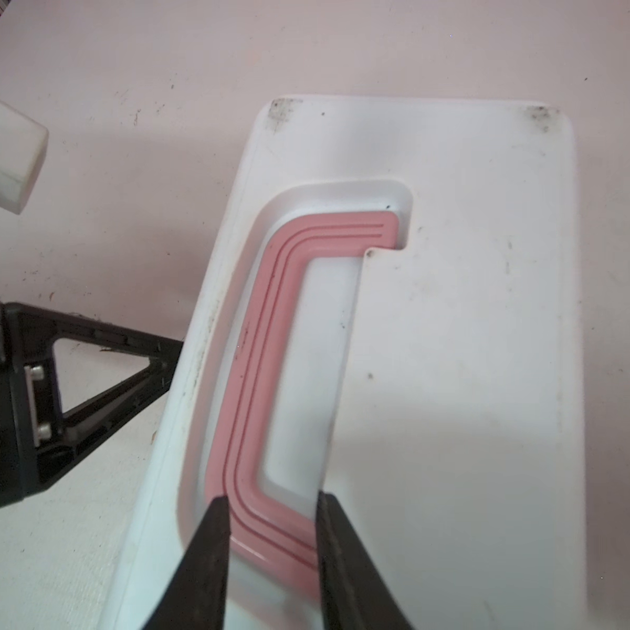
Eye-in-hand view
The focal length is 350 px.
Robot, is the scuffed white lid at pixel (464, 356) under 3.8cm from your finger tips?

No.

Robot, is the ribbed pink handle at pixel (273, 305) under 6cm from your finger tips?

No.

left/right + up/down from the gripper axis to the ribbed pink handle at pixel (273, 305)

0.4cm to the right / 2.4cm up.

